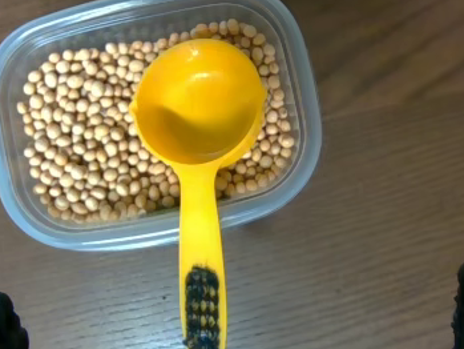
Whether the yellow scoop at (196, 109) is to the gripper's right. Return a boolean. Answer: False
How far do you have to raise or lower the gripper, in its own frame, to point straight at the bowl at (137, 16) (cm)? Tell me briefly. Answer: You'd move 5.1 centimeters up.
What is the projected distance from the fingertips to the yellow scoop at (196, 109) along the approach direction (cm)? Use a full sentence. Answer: The forward distance from the fingertips along the gripper's axis to the yellow scoop at (196, 109) is 14.4 centimeters.
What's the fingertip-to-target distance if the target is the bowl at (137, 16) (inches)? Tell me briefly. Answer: The bowl at (137, 16) sits 6.7 inches from the gripper's fingertips.
